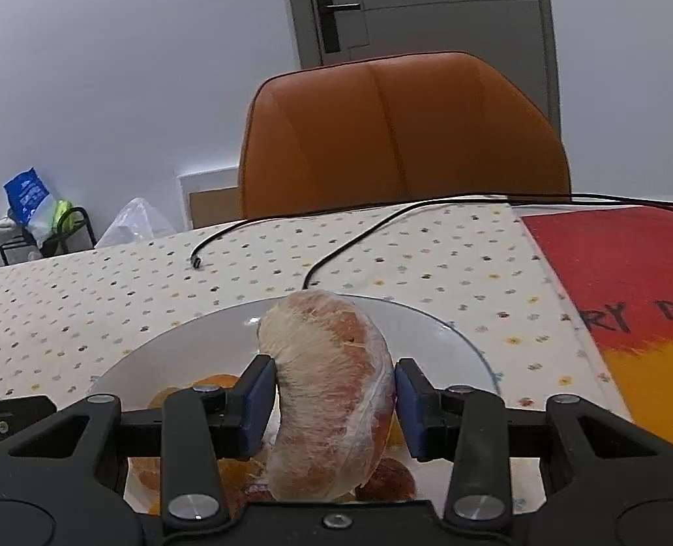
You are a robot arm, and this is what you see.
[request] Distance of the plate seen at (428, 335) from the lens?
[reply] It's 24.4 centimeters away.
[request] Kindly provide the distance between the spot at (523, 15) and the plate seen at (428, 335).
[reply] roughly 158.6 centimeters
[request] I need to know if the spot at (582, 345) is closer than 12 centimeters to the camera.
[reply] Nope
